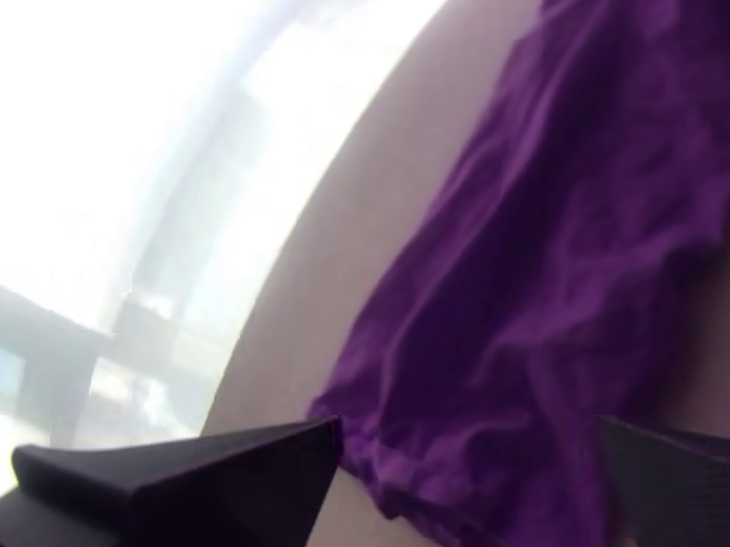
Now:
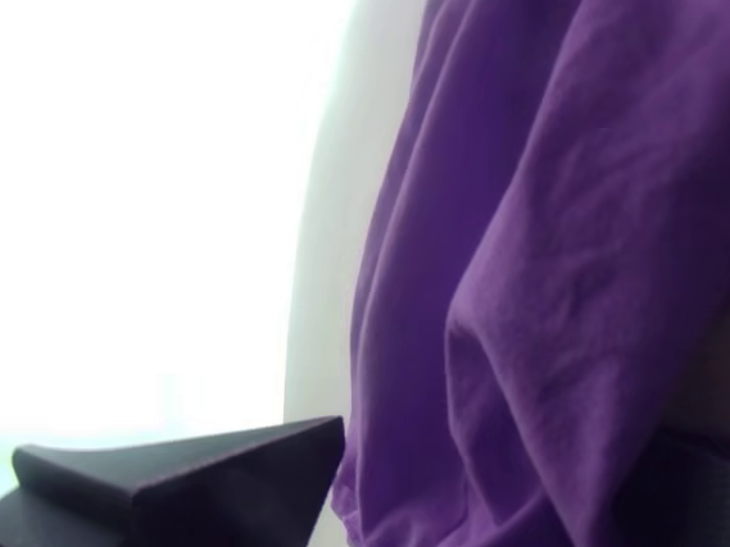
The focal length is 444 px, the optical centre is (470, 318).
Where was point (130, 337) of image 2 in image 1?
[171, 284]
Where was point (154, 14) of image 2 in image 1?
[292, 34]
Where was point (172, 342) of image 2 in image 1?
[203, 303]
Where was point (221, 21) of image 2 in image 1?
[338, 68]
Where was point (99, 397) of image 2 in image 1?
[123, 320]
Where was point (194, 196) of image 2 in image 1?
[267, 199]
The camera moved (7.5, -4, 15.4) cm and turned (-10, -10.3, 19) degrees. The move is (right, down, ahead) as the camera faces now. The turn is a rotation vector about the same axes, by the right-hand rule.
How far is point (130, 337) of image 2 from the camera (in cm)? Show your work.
Match in image 1: (171, 284)
Lens distortion: too large to triangulate
Depth by eye ~ 39.4 cm
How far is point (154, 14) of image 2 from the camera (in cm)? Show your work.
Match in image 1: (292, 34)
Lens distortion: too large to triangulate
Depth by eye ~ 33.0 cm
